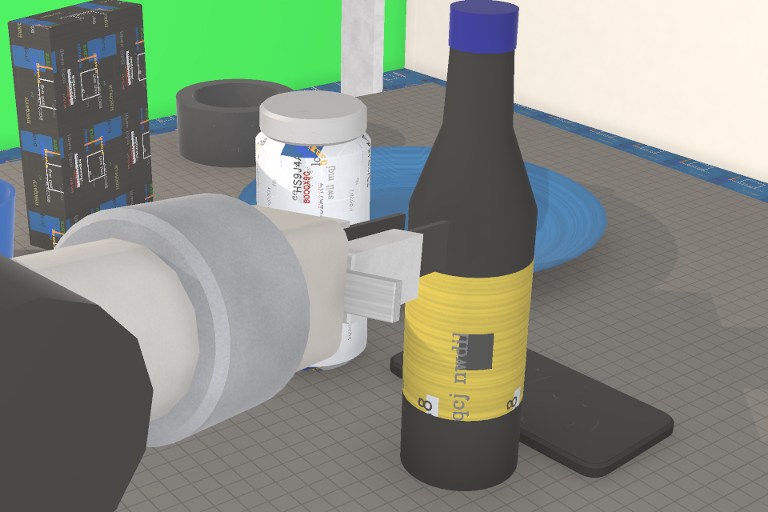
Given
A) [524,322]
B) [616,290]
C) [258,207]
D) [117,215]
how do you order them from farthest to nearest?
[616,290], [524,322], [258,207], [117,215]

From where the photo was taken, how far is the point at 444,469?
0.59 metres

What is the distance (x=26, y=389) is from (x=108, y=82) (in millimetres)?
595

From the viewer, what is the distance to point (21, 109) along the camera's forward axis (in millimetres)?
808

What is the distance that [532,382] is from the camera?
67.3 cm

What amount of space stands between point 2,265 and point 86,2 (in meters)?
0.60

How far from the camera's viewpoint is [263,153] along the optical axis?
0.65 m

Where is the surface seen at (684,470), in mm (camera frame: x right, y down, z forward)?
(152, 109, 611)

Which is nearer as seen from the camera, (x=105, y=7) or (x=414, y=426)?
(x=414, y=426)

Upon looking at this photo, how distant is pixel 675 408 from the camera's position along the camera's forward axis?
0.67m

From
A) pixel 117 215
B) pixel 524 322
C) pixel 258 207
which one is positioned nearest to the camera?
pixel 117 215

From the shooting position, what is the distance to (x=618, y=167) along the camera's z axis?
3.389 ft

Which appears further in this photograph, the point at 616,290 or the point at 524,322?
the point at 616,290

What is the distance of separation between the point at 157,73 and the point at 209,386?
11.665 ft

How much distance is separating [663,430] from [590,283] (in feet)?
0.65

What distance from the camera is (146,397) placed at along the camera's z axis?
0.29 meters

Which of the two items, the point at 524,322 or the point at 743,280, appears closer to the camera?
the point at 524,322

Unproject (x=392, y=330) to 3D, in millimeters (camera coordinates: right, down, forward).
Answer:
(5, 46, 745)

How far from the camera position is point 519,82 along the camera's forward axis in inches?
159.56

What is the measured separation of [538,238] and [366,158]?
0.800 feet

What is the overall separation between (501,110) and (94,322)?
0.953 ft

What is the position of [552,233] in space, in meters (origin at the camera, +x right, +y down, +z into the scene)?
(0.122, -0.016, 0.869)

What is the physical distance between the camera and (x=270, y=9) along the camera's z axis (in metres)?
3.99
